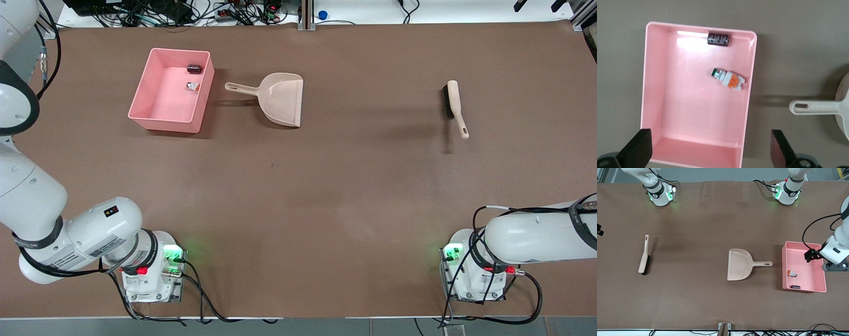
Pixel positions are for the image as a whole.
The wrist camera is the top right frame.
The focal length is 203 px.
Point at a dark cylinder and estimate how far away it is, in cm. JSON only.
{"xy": [718, 38], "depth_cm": 50.5}
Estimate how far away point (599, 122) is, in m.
0.587
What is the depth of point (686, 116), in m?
0.560
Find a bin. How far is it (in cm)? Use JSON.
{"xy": [654, 93], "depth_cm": 51.1}
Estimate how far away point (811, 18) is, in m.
0.508
